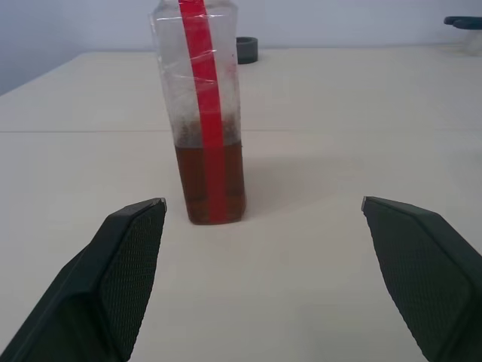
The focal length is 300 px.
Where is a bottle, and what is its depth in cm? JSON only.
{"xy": [204, 112], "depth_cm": 17.7}
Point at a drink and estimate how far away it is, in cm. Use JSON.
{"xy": [211, 181], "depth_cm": 19.6}
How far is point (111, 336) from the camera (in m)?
0.062
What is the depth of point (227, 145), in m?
0.188
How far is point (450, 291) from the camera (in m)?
0.062
